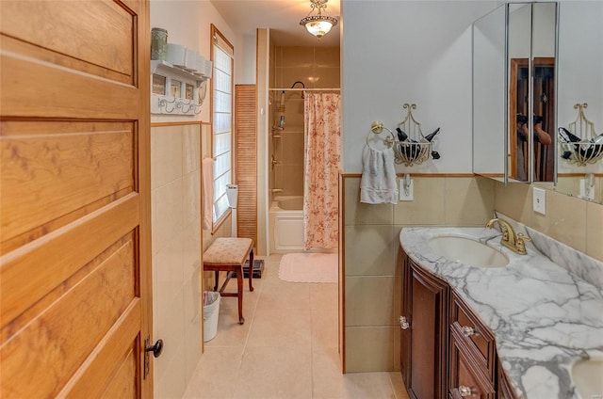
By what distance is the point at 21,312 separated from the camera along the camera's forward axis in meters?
0.65

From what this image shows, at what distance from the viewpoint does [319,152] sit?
16.2ft

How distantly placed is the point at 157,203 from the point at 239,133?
293cm

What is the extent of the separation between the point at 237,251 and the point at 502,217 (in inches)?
77.1

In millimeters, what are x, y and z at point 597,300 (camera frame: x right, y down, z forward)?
(996, 340, 1456)

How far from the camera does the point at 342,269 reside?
2518 millimetres

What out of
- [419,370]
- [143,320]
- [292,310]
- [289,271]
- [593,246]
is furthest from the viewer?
[289,271]

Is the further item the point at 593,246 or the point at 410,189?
the point at 410,189

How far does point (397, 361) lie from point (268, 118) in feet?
10.1

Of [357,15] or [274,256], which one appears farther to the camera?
[274,256]

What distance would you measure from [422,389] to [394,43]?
69.4 inches

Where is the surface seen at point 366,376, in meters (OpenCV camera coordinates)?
(0.38, 1.04, 2.53)

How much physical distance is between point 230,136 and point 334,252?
1794mm

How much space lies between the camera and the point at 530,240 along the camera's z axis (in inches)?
79.6

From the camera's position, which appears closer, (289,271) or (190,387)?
(190,387)

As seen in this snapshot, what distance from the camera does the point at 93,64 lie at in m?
0.89

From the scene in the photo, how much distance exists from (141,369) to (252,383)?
4.59 ft

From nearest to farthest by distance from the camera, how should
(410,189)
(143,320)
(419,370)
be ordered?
1. (143,320)
2. (419,370)
3. (410,189)

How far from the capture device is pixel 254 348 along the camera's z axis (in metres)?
2.90

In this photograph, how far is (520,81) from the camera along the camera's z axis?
2.03 meters

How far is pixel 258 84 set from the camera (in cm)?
475

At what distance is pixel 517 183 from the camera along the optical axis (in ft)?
7.10

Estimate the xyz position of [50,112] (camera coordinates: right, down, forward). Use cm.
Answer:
(-41, -14, 71)
